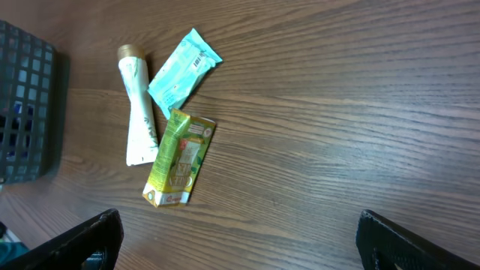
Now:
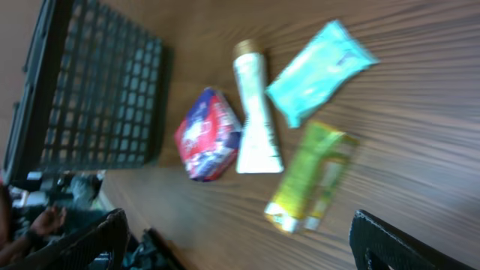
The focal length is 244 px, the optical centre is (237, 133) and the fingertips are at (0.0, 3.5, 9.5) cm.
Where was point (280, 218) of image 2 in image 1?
[151, 195]
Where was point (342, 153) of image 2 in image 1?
[197, 133]
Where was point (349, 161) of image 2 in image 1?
[209, 141]
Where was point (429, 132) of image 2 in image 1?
[258, 110]
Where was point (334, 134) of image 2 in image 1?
[184, 117]
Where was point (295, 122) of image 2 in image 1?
[168, 114]
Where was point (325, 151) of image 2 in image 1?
[181, 132]
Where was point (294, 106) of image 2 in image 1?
[167, 101]
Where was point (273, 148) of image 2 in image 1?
[152, 140]
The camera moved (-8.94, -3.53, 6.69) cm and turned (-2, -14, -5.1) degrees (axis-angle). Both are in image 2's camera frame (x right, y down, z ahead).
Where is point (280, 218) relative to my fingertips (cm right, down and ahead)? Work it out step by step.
Same point in image 1: (151, 195)
Lens distortion: small
With the camera's turn undone = (151, 195) rotated by (2, 14, 5.1) degrees = (210, 178)
Parallax in x = 210 - 280 = -70 px
Pixels from centre = 210 - 237 = -27 px
Depth = (focal length × move right - pixels from centre × move ahead) / parallax = (244 × (-8.94) - (-27) × 6.69) / (-70) = (-2181.36 - (-180.63)) / (-70) = -2000.73 / (-70) = 28.6 cm
Right of the camera = (x - centre x) × depth / focal length = (280 - 237) × 28.6 / 244 = 5.0 cm
Down from the camera = (y - centre y) × depth / focal length = (218 - 133) × 28.6 / 244 = 10.0 cm
Offset = (right, down, depth) - fingertips = (5.0, 10.0, 28.6) - (0.0, 3.5, 9.5) = (5.0, 6.5, 19.1) cm
Would the fingertips close on that exact spot? no
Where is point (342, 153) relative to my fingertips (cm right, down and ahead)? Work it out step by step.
Same point in image 1: (197, 133)
Lens distortion: small
With the camera's turn undone = (197, 133) rotated by (2, 14, 5.1) degrees = (257, 124)
Parallax in x = 257 - 342 = -85 px
Pixels from centre = 257 - 237 = 20 px
Depth = (focal length × move right - pixels from centre × move ahead) / parallax = (244 × (-8.94) - 20 × 6.69) / (-85) = (-2181.36 - 133.8) / (-85) = -2315.16 / (-85) = 27.2 cm
Right of the camera = (x - centre x) × depth / focal length = (342 - 237) × 27.2 / 244 = 11.7 cm
Down from the camera = (y - centre y) × depth / focal length = (153 - 133) × 27.2 / 244 = 2.2 cm
Offset = (right, down, depth) - fingertips = (11.7, 2.2, 27.2) - (0.0, 3.5, 9.5) = (11.7, -1.3, 17.7) cm
Would the fingertips close on that exact spot? no
